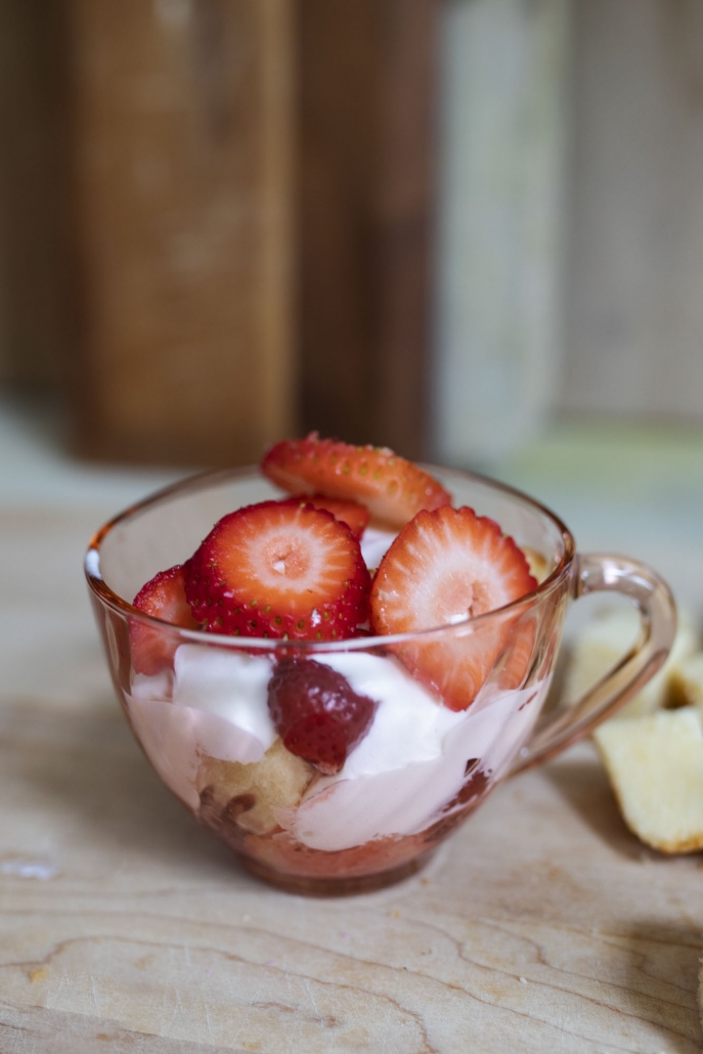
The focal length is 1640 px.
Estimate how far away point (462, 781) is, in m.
0.306
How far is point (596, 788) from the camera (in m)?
0.368
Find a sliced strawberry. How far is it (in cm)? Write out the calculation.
Location: (449, 595)
Edges: (445, 702), (453, 511)
Apparent span = sqrt((453 - 445)**2 + (702 - 511)**2) = 191 px
Physical span ~ 3.6 cm
Depth = focal length * physical span / apparent span = 1640 * 3.6 / 191 = 30.9 cm
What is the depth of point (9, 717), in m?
0.399
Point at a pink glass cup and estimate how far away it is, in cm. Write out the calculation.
Location: (406, 722)
Edges: (124, 701), (655, 671)
Apparent span = sqrt((655 - 124)**2 + (701 - 671)**2) = 532 px
Physical span ~ 9.9 cm
Depth = focal length * physical span / apparent span = 1640 * 9.9 / 532 = 30.5 cm
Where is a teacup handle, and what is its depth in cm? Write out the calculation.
Location: (626, 667)
Edges: (521, 771), (649, 568)
Apparent span = sqrt((649 - 521)**2 + (771 - 568)**2) = 240 px
Physical span ~ 5.1 cm
Depth = focal length * physical span / apparent span = 1640 * 5.1 / 240 = 34.9 cm
